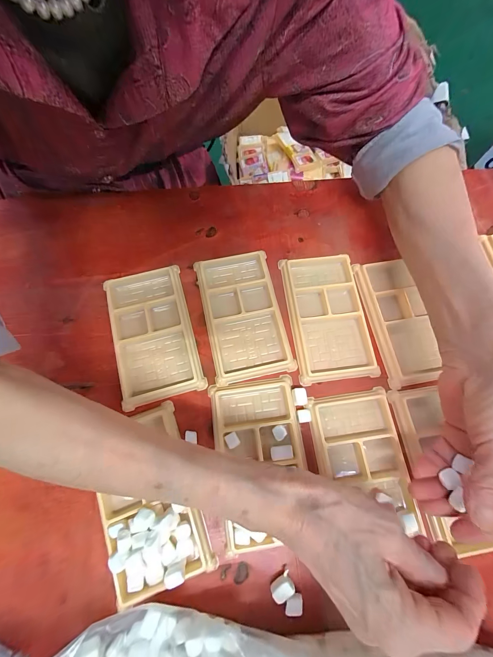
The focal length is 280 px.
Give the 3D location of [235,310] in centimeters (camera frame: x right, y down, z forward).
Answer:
(-1.1, -1.9, 29.2)

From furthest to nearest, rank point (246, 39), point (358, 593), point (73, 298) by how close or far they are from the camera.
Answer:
point (73, 298)
point (246, 39)
point (358, 593)

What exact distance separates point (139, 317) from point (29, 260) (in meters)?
0.142

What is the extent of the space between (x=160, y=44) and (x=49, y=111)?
10.0 centimetres

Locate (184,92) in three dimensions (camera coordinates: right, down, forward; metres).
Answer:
(-0.044, -0.167, 0.195)

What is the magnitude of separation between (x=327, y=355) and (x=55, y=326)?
0.278 meters

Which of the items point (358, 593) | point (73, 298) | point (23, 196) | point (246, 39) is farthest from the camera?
point (23, 196)

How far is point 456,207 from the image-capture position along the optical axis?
223 mm

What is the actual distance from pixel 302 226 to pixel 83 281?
0.255 meters

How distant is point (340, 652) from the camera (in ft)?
0.605

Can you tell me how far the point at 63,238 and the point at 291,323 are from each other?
0.277m

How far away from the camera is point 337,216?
1.094ft

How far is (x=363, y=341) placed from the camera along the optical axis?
27.8cm

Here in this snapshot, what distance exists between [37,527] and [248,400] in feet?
0.651

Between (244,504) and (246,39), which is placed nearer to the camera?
(244,504)

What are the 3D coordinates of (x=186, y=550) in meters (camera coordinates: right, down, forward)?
(-0.047, 0.173, 0.215)

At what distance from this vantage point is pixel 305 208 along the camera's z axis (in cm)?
33.6

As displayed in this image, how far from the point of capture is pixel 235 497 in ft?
0.482

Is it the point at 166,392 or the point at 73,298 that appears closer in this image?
the point at 166,392

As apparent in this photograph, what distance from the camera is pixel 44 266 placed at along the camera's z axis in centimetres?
30.2

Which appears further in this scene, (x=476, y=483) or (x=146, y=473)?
(x=476, y=483)

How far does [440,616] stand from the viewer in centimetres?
13.6

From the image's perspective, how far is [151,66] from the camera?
18.0 cm
